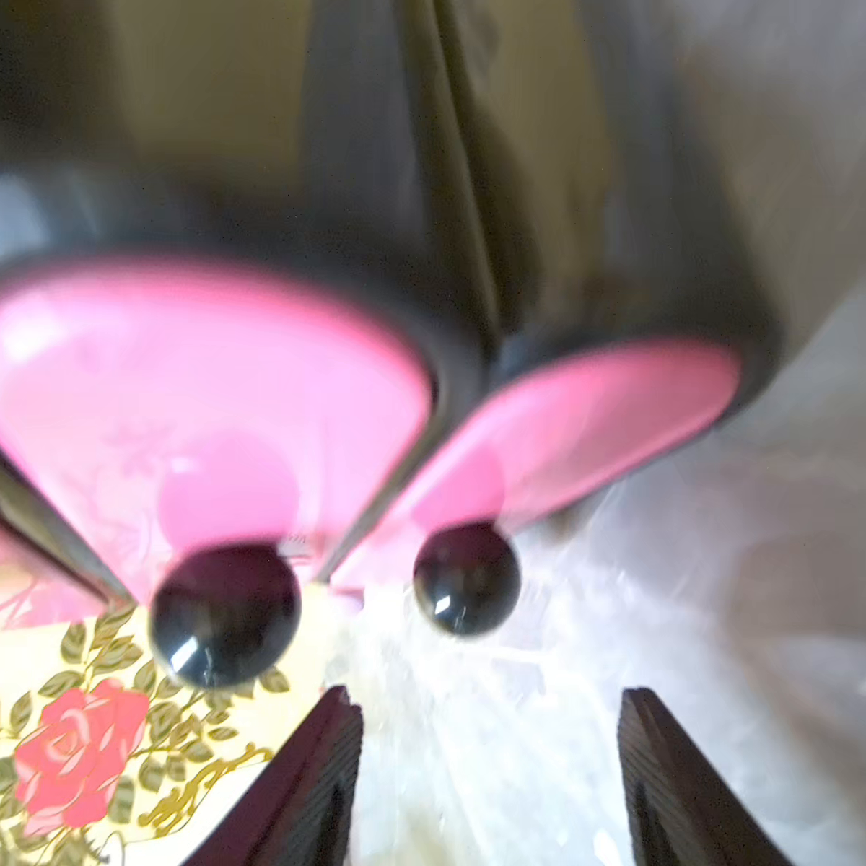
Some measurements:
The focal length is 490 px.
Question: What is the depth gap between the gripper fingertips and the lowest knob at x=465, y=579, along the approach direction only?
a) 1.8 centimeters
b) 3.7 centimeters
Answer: b

